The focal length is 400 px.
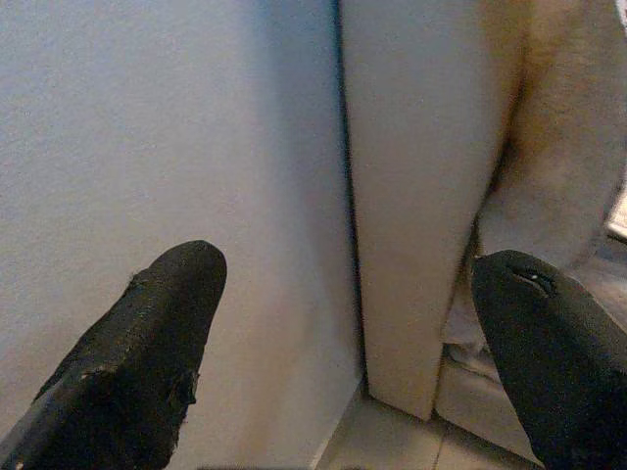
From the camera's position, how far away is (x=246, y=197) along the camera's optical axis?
355mm

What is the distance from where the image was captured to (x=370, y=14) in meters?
0.321

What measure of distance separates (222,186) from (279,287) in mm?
158

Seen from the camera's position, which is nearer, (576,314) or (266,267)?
(576,314)

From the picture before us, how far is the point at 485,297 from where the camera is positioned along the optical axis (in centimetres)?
9.5

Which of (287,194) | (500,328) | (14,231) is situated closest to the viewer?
(500,328)

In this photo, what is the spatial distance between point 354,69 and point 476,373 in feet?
1.705

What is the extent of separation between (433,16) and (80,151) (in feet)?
0.836

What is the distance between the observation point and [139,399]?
62 mm

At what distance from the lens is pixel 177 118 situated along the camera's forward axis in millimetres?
269

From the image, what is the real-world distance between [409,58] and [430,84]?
2.7 cm

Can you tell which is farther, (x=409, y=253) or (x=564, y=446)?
(x=409, y=253)

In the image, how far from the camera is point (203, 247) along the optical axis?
0.312ft

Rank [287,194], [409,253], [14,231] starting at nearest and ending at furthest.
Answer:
[14,231], [287,194], [409,253]

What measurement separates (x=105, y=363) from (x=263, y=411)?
1.547 feet

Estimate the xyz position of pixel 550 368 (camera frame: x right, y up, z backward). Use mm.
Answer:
(42, -24, -71)

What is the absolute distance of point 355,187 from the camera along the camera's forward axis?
0.472m

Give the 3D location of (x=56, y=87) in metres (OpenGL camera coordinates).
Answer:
(-0.132, 0.076, -0.199)

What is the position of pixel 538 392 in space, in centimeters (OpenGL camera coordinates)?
(4.1, -2.9, -7.4)

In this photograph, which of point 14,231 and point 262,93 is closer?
point 14,231

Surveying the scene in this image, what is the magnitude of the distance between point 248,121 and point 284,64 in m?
0.067

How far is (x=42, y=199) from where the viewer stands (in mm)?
208

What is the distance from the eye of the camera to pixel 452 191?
0.392 m
